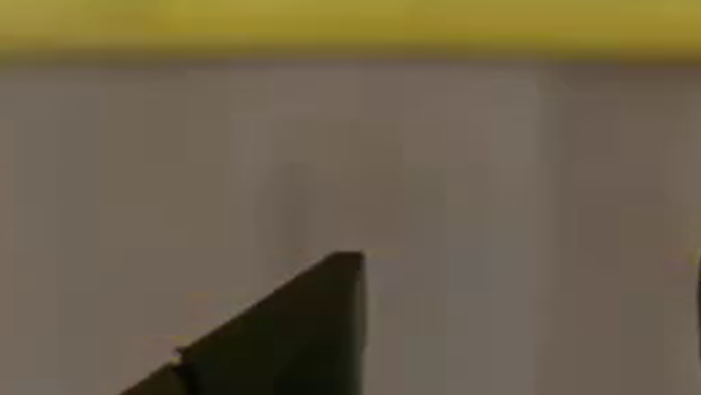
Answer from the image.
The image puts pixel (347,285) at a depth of four inches.
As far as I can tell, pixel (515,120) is six inches from the camera.
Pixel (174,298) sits five inches from the camera.
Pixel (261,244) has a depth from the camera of five inches.
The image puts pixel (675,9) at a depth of six inches.
